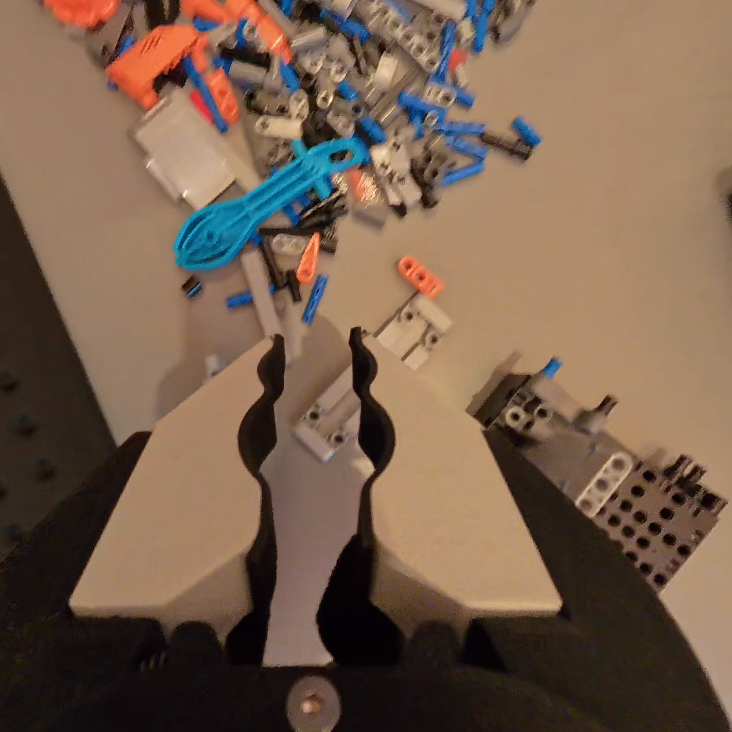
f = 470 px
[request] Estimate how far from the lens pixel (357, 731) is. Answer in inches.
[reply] 1.8 in.
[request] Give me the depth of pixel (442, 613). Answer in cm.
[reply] 6.5 cm.
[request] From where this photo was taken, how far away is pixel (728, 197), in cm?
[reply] 24.4 cm.
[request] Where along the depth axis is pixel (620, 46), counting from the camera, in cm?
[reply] 23.9 cm.
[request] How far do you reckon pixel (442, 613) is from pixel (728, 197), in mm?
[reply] 264 mm.
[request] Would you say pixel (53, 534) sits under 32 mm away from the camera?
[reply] No.
